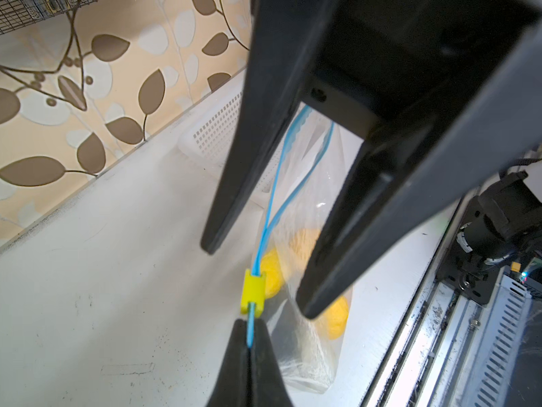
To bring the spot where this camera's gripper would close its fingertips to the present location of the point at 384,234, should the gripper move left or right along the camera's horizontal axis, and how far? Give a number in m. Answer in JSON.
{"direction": "right", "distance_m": 0.039}

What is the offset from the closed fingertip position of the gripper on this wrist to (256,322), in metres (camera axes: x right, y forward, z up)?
(0.004, -0.005, 0.008)

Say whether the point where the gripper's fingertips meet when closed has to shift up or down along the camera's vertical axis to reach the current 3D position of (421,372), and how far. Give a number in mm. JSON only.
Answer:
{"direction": "down", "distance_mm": 178}

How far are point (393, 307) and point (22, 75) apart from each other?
78.0 centimetres

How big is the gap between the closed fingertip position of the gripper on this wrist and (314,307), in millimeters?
38

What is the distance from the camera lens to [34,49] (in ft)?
1.274

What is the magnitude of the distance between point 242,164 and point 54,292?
0.577 metres

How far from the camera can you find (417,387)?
0.341 meters

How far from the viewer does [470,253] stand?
42.1 cm

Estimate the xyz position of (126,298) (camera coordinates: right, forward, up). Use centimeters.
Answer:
(-27.3, 40.2, -16.7)

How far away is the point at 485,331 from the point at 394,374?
0.503 ft

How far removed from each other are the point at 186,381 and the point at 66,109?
1.895 feet

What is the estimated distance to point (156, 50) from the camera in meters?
0.566

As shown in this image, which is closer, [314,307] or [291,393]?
[314,307]

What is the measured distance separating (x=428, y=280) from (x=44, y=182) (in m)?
0.833

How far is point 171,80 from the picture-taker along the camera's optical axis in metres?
0.634

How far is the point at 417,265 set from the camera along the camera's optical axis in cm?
42.7

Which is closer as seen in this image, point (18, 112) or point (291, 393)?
point (291, 393)

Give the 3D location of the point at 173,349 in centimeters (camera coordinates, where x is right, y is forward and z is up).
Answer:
(-16.2, 36.0, -22.5)

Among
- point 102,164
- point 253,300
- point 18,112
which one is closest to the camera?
point 253,300

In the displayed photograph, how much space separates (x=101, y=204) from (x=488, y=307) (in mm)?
783

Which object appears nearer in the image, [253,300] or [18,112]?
[253,300]

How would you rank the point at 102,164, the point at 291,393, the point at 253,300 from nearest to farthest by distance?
the point at 253,300, the point at 291,393, the point at 102,164

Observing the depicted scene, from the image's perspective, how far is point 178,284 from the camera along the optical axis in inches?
16.30

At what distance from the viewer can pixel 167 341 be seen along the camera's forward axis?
366mm

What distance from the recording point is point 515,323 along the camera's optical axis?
1.235 feet

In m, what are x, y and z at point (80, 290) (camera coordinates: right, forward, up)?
(-0.376, 0.411, -0.161)
